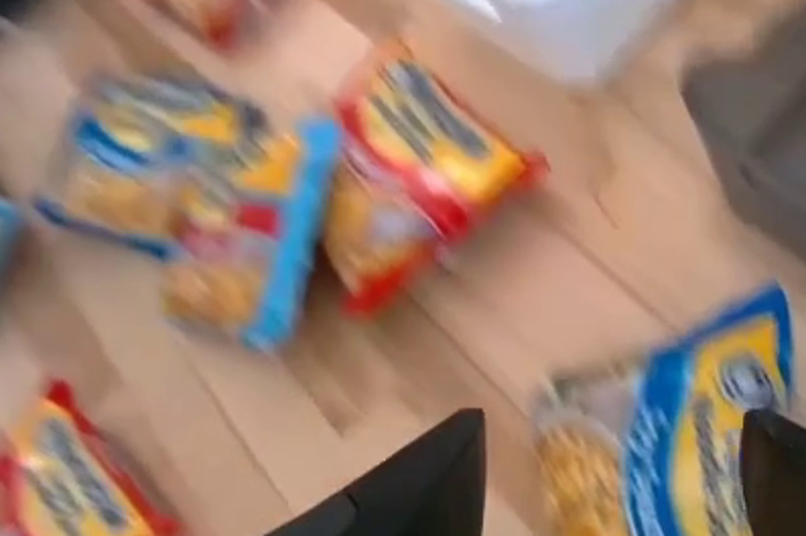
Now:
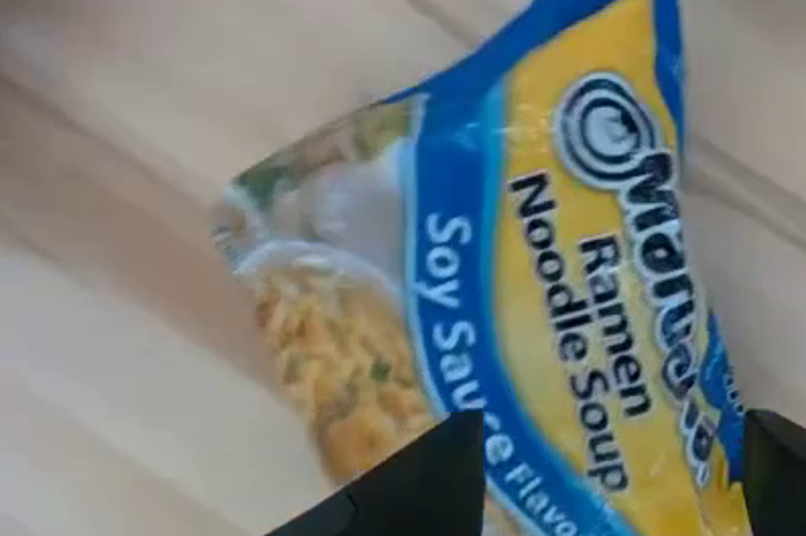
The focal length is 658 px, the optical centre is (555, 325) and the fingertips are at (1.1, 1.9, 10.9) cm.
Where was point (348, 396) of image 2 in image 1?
[578, 502]
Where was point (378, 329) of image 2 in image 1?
[604, 466]
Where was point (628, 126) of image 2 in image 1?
[757, 379]
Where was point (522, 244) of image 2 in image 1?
[692, 429]
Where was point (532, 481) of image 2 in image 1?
out of view
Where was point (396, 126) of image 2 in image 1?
[638, 364]
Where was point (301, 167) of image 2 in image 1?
[585, 378]
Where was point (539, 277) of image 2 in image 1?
[698, 449]
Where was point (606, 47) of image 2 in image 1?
[747, 338]
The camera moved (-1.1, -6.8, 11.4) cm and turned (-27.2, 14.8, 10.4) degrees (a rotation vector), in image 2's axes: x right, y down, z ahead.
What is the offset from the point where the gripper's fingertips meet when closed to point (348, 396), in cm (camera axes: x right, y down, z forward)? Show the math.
Match in image 1: (578, 502)
Lens distortion: small
Without the rotation = (578, 502) rotated by (27.2, -14.8, -10.4) degrees = (407, 193)
Disparity in y = 193 - 396 = -203 px
Pixels from centre = 193 - 325 = -132 px
Depth = (focal length · move down - pixels from centre · move ahead) / disparity = (658 · (-6.8) - (-132) · 11.4) / (-203) = (-4474.4 - (-1504.8)) / (-203) = -2969.6 / (-203) = 14.6 cm
Right of the camera = (x - centre x) · depth / focal length = (348 - 555) · 14.6 / 658 = -4.6 cm
Down from the camera = (y - centre y) · depth / focal length = (396 - 325) · 14.6 / 658 = 1.6 cm
From the fingertips = (right, down, depth) - fingertips = (-4.6, 1.6, 14.6) - (1.1, 1.9, 10.9) = (-5.7, -0.3, 3.7) cm
Between the fingers? no
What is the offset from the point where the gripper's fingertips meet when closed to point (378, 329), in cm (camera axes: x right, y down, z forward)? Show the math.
Match in image 1: (604, 466)
Lens distortion: small
Without the rotation = (604, 466) rotated by (27.2, -14.8, -10.4) degrees = (426, 152)
Disparity in y = 152 - 329 = -177 px
Pixels from centre = 152 - 325 = -173 px
Depth = (focal length · move down - pixels from centre · move ahead) / disparity = (658 · (-6.8) - (-173) · 11.4) / (-177) = (-4474.4 - (-1972.2)) / (-177) = -2502.2 / (-177) = 14.1 cm
Right of the camera = (x - centre x) · depth / focal length = (378 - 555) · 14.1 / 658 = -3.8 cm
Down from the camera = (y - centre y) · depth / focal length = (329 - 325) · 14.1 / 658 = 0.1 cm
From the fingertips = (right, down, depth) - fingertips = (-3.8, 0.1, 14.1) - (1.1, 1.9, 10.9) = (-4.9, -1.8, 3.2) cm
Between the fingers? no
